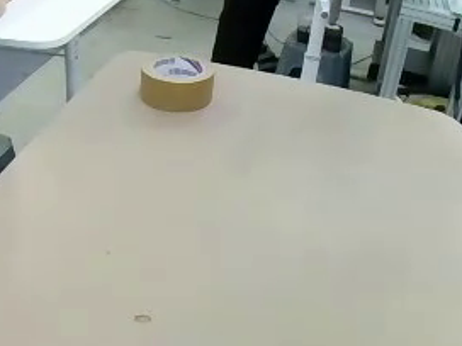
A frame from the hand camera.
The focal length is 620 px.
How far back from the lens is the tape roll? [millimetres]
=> About 817 mm
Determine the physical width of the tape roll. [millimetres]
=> About 106 mm
